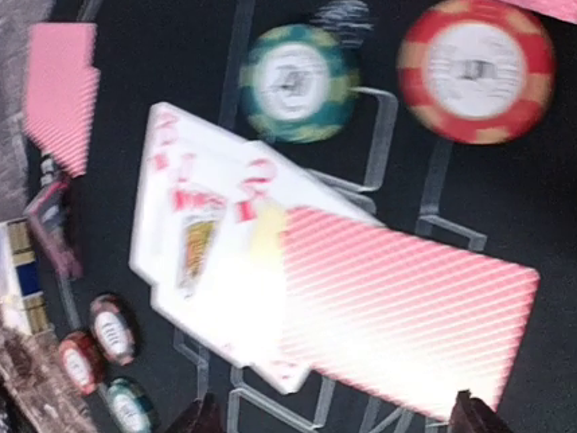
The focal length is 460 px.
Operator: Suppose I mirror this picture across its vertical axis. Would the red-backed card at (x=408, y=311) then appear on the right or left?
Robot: left
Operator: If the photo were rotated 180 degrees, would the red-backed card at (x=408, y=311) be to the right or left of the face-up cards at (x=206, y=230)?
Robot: left
